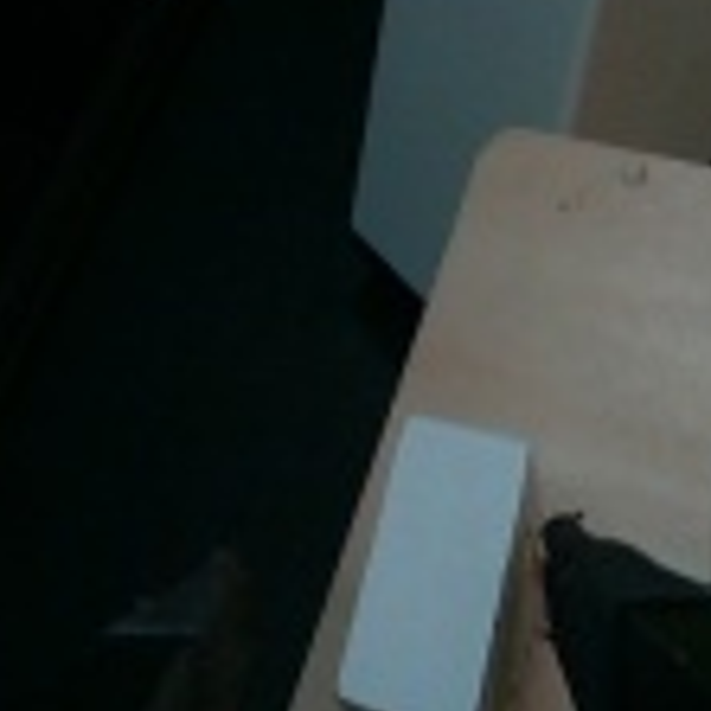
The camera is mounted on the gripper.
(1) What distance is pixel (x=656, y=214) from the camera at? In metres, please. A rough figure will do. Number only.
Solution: 0.19
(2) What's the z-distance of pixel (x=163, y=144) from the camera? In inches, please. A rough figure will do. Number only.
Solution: 15
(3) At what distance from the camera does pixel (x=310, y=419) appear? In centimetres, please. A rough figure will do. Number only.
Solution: 31
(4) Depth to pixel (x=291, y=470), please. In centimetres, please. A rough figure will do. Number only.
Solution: 31
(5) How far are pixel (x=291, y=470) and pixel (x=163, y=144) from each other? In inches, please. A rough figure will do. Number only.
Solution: 5
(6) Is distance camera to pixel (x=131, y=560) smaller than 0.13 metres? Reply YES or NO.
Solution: NO.
